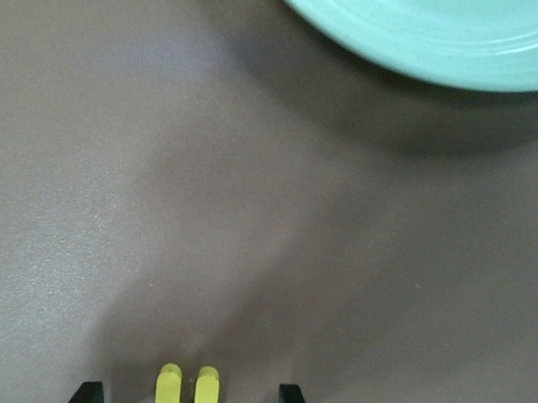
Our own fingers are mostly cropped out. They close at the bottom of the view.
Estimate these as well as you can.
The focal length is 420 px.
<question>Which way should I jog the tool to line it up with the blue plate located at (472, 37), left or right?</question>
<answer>Should be right.</answer>
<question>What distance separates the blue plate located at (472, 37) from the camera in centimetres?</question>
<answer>Somewhere near 14.0 cm.</answer>
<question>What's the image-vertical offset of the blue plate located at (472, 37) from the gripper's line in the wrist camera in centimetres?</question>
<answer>Move 13.3 cm up.</answer>
